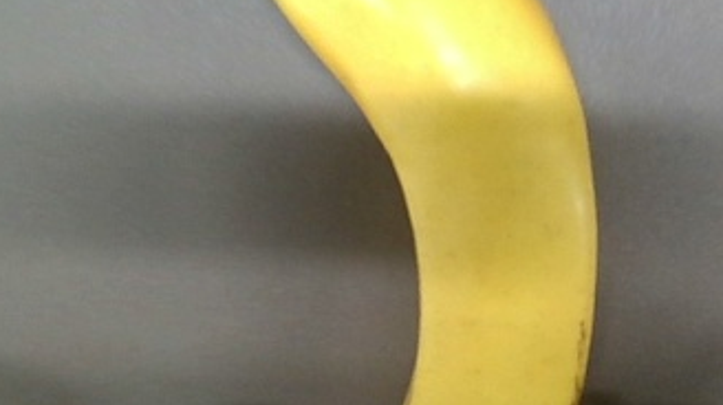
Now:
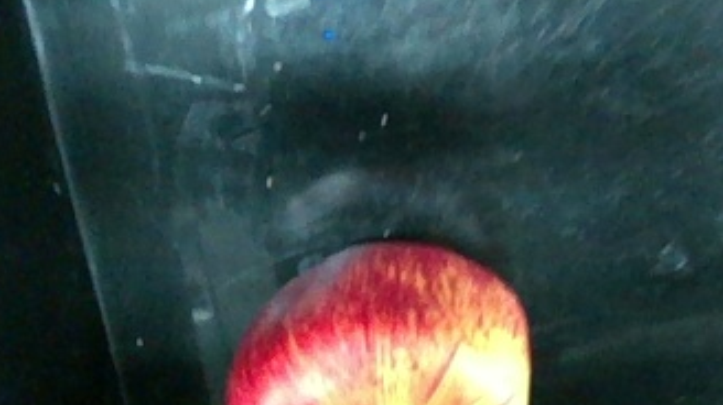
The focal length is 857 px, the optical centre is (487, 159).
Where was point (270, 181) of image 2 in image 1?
out of view
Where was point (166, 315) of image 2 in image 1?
out of view
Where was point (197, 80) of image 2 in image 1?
out of view
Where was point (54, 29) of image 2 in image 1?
out of view
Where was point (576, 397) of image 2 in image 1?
out of view
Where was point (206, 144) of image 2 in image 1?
out of view
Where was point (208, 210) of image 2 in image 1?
out of view
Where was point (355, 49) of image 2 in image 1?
out of view
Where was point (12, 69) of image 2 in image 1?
out of view
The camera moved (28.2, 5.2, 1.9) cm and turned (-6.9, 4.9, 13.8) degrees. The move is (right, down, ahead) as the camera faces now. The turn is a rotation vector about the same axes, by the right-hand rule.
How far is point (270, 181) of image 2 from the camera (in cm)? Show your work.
Match in image 1: out of view, so can't triangulate
Depth: about 21.7 cm
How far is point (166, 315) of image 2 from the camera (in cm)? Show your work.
Match in image 1: out of view, so can't triangulate
Depth: about 22.1 cm
